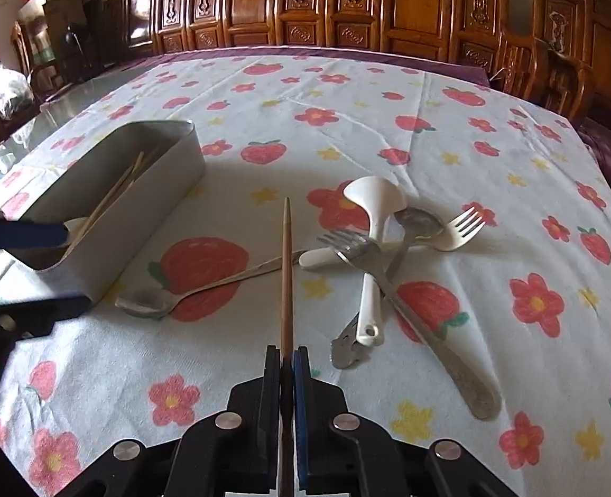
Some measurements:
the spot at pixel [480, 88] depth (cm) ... 52.0
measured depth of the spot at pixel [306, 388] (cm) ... 9.2
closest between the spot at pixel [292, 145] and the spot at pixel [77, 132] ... spot at pixel [292, 145]
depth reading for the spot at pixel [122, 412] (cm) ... 16.1
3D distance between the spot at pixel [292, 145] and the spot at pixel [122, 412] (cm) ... 30.7
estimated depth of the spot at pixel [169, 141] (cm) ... 32.4
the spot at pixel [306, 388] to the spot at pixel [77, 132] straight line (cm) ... 63.1
